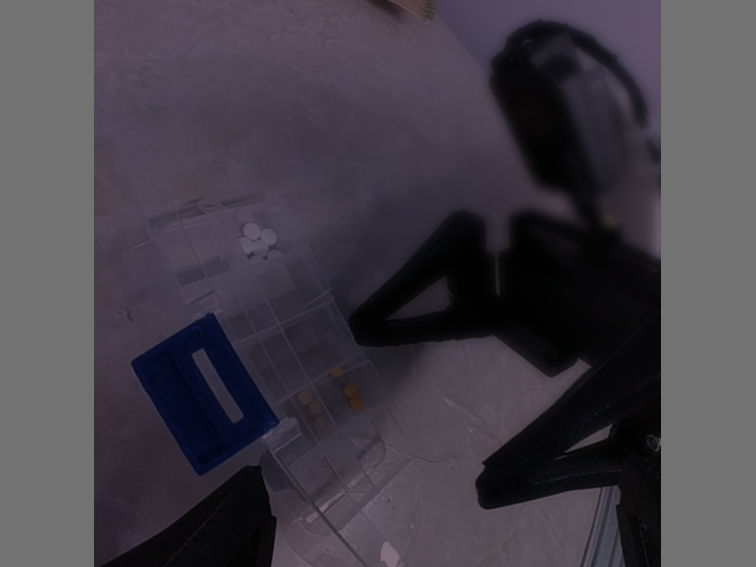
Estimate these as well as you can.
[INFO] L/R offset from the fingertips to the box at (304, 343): left 0.060 metres
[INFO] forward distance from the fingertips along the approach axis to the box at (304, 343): 0.085 metres
